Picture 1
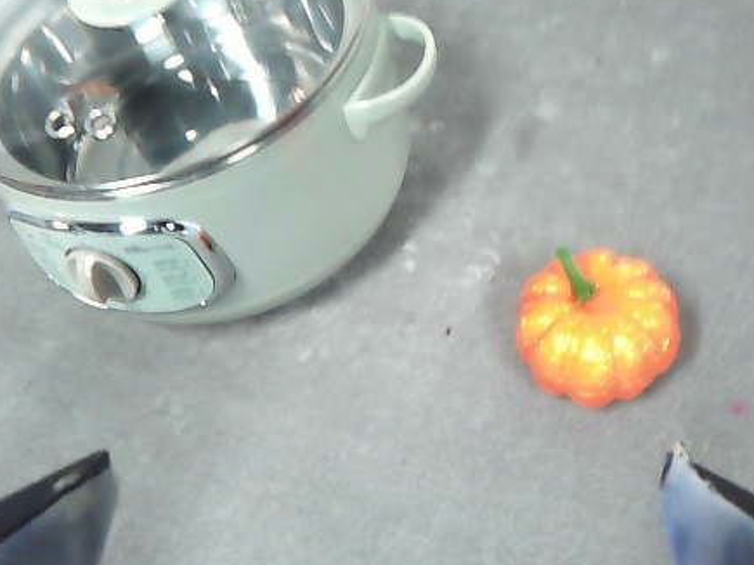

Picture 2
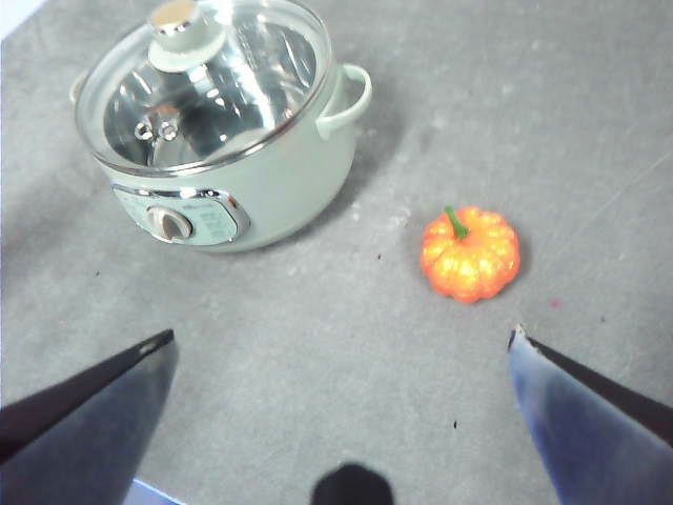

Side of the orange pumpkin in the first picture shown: right.
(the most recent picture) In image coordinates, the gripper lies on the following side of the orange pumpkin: left.
